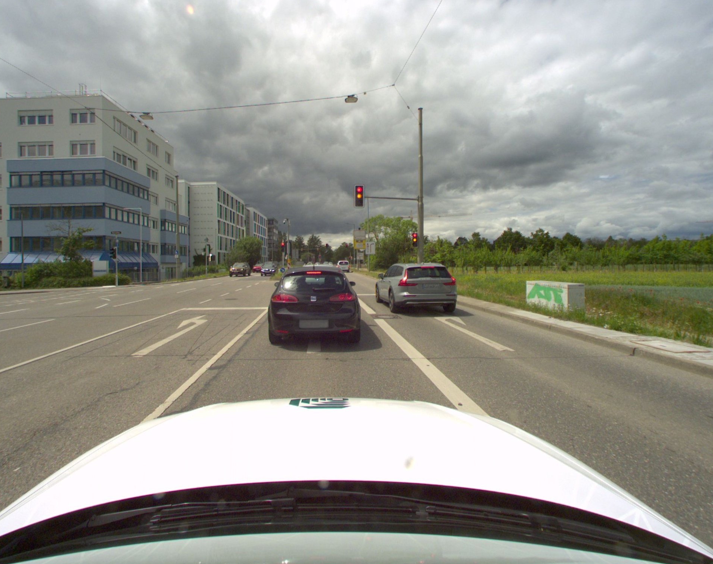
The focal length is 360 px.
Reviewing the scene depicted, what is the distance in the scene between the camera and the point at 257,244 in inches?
2337

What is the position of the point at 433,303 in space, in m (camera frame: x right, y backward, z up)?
(2.08, -10.63, -0.57)

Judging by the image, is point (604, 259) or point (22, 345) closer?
point (22, 345)

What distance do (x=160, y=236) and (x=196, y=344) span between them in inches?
2094

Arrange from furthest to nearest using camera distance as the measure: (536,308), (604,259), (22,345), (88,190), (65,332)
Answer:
1. (604,259)
2. (88,190)
3. (536,308)
4. (65,332)
5. (22,345)

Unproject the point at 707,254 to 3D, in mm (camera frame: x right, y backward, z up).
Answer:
(53998, -63503, 4470)

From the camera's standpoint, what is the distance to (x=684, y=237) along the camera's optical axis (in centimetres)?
6592

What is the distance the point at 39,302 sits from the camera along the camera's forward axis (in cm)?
1564

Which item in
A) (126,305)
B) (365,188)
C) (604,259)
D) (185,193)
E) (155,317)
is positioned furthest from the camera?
(185,193)

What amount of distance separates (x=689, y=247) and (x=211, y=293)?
7479cm

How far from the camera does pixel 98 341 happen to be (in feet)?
22.4

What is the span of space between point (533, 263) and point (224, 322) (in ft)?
228

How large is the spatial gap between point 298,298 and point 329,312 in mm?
610

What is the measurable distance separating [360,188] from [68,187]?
35.9 metres

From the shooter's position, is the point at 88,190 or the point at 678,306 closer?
the point at 678,306

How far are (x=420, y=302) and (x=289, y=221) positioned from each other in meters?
30.4

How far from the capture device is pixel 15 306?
46.3 feet

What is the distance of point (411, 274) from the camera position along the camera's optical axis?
10641 mm

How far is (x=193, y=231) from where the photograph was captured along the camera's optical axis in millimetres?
74392

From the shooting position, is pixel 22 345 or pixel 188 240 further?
pixel 188 240

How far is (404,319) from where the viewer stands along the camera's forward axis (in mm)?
9766

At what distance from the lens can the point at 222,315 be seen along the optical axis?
33.6 ft

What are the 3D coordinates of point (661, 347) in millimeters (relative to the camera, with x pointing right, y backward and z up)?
(4589, -6222, -951)
